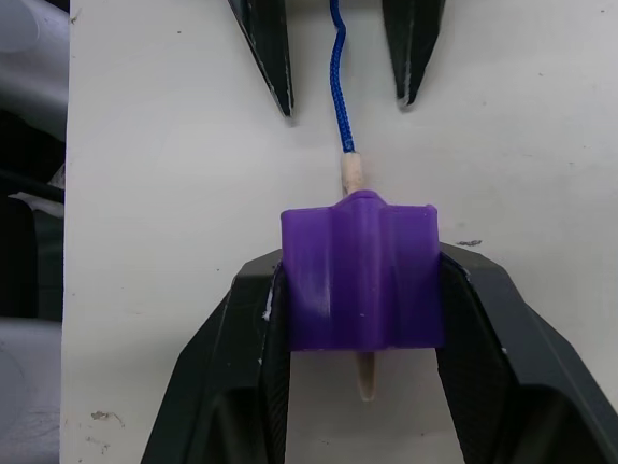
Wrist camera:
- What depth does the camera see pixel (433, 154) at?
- 10.9 cm
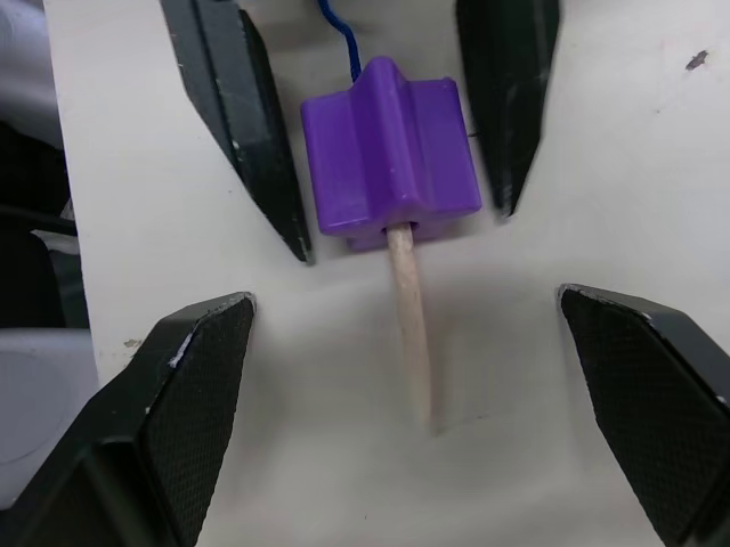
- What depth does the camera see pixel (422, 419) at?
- 9.4 cm
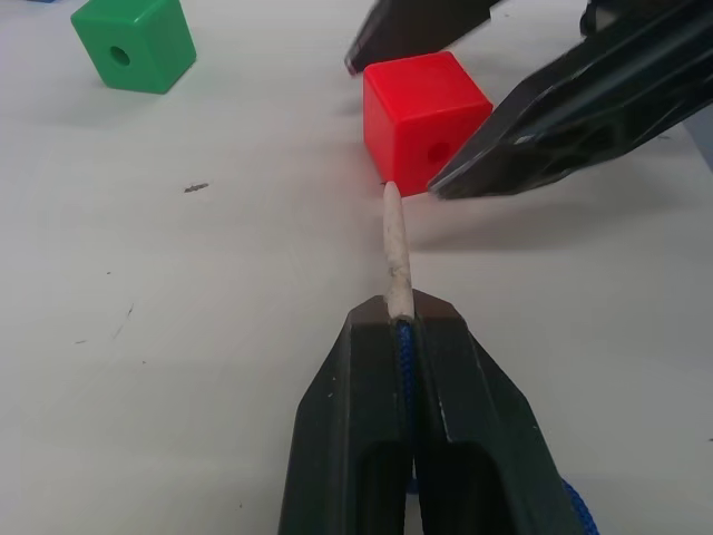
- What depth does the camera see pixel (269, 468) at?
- 9.1 cm
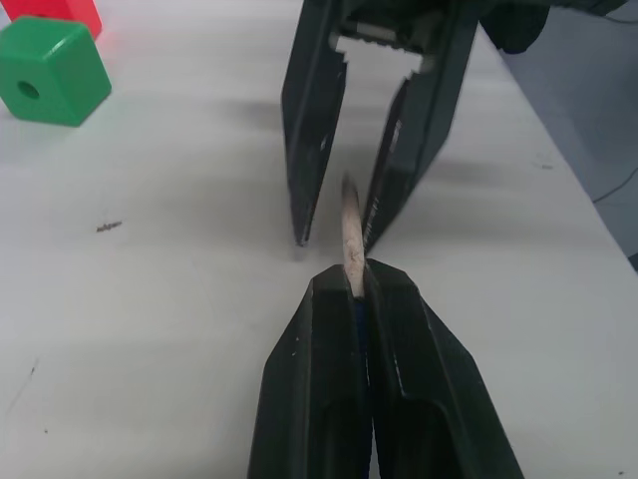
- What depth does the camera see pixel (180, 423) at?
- 8.9 cm
